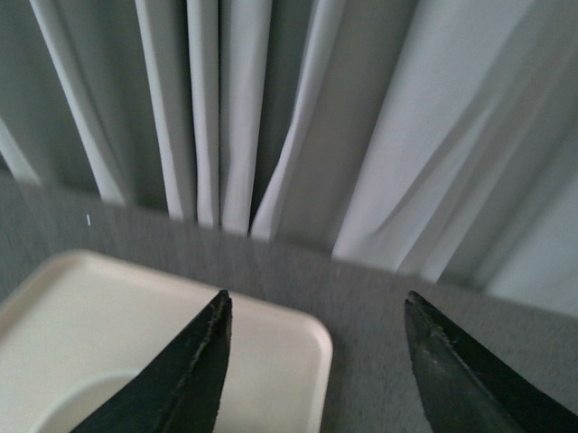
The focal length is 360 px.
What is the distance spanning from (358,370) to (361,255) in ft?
0.448

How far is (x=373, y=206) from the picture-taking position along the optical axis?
0.370 metres

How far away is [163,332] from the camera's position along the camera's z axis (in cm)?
34.3

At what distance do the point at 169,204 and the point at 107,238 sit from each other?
83 mm

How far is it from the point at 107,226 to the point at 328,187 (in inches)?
10.87

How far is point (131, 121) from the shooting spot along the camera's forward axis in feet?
1.352

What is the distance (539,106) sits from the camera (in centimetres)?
27.3

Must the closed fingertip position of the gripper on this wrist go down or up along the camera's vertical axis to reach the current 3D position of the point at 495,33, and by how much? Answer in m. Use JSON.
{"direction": "up", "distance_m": 0.141}

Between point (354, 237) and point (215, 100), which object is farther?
point (354, 237)

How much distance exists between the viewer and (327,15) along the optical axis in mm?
262

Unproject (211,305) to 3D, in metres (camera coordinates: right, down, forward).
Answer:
(-0.019, 0.021, 0.089)

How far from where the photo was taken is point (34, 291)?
0.354 m

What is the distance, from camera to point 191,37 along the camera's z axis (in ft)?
0.961

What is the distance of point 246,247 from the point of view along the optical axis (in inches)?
17.36

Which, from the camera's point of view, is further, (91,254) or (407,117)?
(91,254)

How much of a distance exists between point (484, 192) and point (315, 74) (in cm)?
19.1

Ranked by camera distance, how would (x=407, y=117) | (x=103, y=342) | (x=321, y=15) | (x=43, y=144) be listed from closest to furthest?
(x=321, y=15) → (x=407, y=117) → (x=103, y=342) → (x=43, y=144)

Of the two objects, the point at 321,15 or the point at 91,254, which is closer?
the point at 321,15

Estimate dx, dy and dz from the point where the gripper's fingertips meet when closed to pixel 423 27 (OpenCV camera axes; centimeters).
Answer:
(8.8, -16.2, 15.6)

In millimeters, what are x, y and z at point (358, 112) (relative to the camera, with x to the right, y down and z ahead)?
(66, -103, 340)

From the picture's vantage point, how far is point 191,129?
1.226 feet

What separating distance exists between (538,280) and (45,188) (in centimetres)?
62.1

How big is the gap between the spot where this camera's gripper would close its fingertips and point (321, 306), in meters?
0.295

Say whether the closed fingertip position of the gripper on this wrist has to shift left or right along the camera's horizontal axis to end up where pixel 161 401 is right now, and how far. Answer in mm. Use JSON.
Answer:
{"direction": "left", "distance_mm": 30}

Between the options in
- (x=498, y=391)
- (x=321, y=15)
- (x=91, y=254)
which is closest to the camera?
(x=498, y=391)

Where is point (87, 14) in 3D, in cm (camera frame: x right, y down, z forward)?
(-18.6, -19.0, 32.8)

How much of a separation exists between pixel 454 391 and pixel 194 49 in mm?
308
